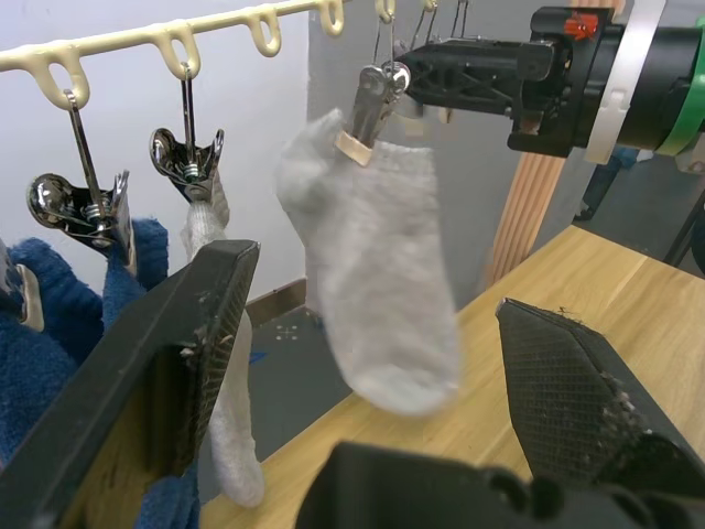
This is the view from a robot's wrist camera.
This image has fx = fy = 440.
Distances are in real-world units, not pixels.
**How far is the spot at pixel (x=590, y=150) to the spot at pixel (x=523, y=412)? Roughly is fine.**
roughly 145mm

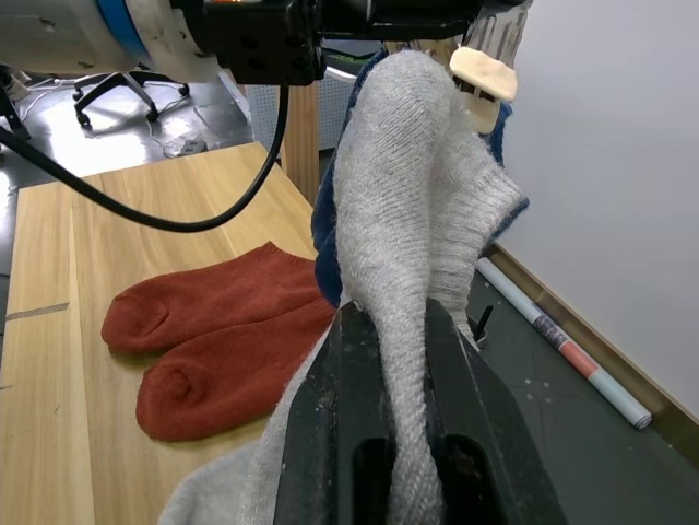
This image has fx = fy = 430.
**How far is the spot at pixel (x=174, y=312) to the spot at pixel (x=437, y=291)? Roughly is fine.**
roughly 283mm

